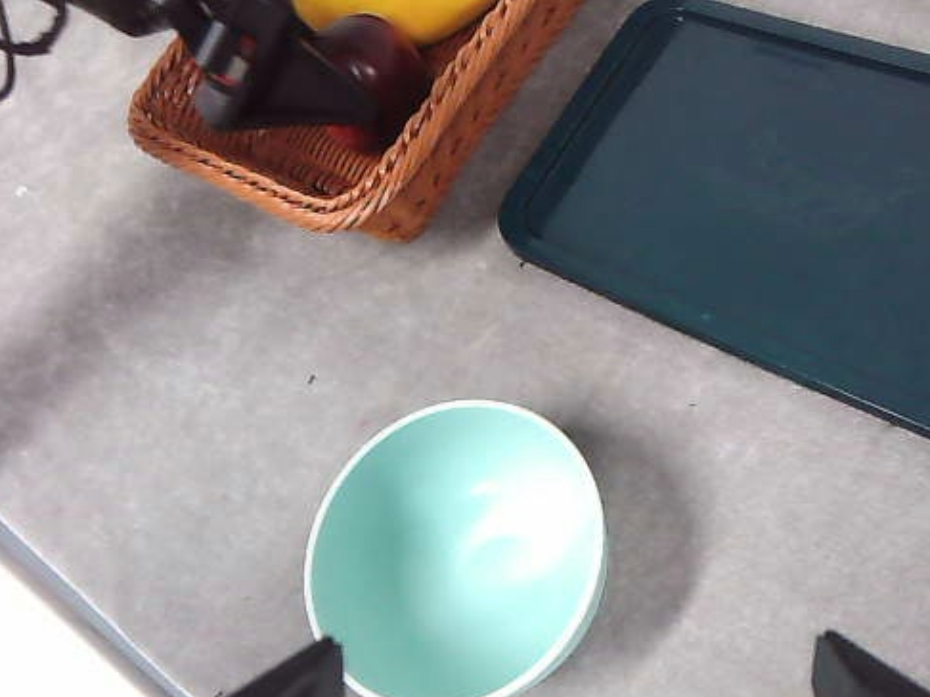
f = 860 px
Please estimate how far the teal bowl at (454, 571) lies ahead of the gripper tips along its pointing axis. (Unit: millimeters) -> 225 mm
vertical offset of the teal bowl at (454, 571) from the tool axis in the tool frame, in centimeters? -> Down 11.0 cm
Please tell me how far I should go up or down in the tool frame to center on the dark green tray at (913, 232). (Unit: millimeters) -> Up 27 mm
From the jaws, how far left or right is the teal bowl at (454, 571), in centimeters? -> Left 5.4 cm
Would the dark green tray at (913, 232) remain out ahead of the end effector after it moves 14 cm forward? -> Yep
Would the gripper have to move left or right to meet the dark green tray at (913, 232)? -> Right
